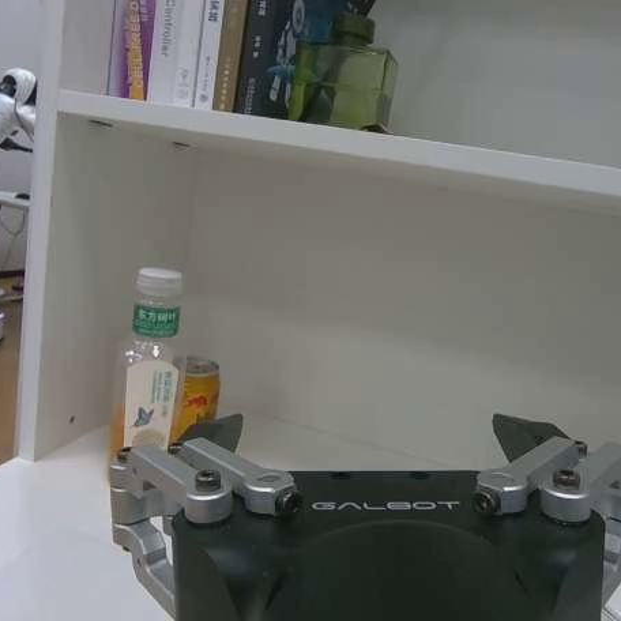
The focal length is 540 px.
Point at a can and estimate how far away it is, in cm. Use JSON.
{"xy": [198, 409], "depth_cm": 57.0}
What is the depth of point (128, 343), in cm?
48.6
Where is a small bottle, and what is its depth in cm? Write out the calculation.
Location: (343, 76)
Edges: (296, 63), (395, 77)
Apparent size = √((395 − 296)² + (77 − 63)²) = 100 px
Real size ≈ 9.5 cm
Depth = focal length × real size / apparent size = 540 × 9.5 / 100 = 51.3 cm
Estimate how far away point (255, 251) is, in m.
0.68
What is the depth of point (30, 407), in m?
0.50
